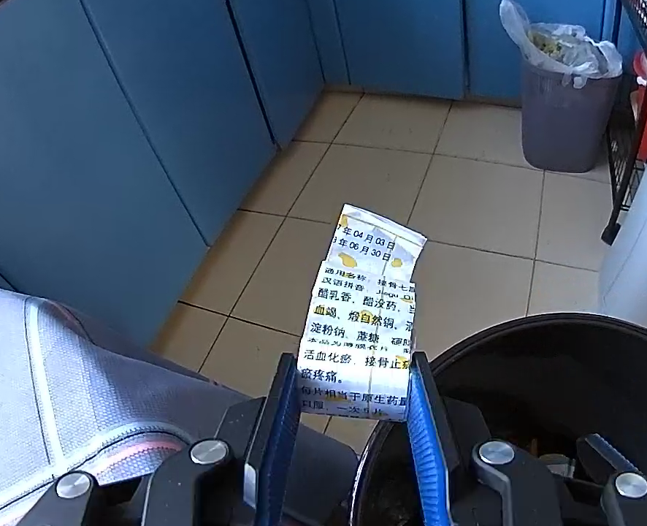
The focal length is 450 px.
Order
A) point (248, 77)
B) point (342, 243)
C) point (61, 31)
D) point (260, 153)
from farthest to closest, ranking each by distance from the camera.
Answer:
1. point (260, 153)
2. point (248, 77)
3. point (61, 31)
4. point (342, 243)

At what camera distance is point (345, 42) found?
4.074ft

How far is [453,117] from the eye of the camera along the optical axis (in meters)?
1.24

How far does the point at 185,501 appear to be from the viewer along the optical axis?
6.5cm

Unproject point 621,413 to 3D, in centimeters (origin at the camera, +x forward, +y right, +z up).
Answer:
(25.4, 20.8, -10.7)

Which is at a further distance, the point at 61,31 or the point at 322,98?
the point at 322,98

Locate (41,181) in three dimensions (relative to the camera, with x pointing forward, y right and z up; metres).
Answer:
(0.597, -0.442, 0.126)

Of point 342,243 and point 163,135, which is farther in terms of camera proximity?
point 163,135

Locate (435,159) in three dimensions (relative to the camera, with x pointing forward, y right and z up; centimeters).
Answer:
(113.8, 29.2, 27.2)

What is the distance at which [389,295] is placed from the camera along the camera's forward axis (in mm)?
127

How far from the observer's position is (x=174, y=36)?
774 mm

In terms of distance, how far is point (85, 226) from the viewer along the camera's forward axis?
698 mm

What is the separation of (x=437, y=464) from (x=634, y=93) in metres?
1.16

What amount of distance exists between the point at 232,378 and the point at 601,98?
0.99 m

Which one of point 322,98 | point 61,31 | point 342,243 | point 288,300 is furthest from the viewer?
point 322,98

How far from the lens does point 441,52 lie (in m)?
1.14

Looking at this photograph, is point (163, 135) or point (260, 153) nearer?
point (163, 135)

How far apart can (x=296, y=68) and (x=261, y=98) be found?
19.5 cm

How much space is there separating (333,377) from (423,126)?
123.6cm

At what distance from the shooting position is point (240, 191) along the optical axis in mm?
1107

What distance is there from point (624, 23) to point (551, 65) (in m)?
0.26

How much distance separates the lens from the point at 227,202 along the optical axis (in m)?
1.07

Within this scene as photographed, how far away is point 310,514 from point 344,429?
1.466 ft
